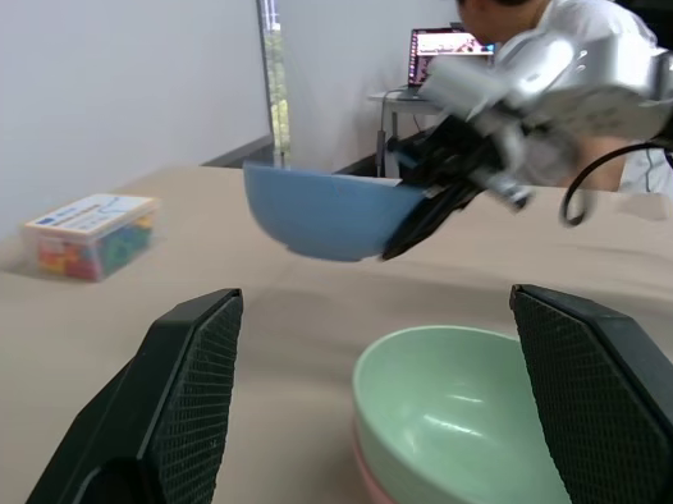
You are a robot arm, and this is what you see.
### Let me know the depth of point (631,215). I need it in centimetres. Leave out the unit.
59.9

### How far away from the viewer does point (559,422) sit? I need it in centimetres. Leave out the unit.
8.3

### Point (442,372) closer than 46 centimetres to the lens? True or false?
True

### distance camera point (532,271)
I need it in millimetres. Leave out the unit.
484

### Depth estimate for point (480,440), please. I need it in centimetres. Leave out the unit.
29.5

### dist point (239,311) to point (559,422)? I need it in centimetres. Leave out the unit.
6.2

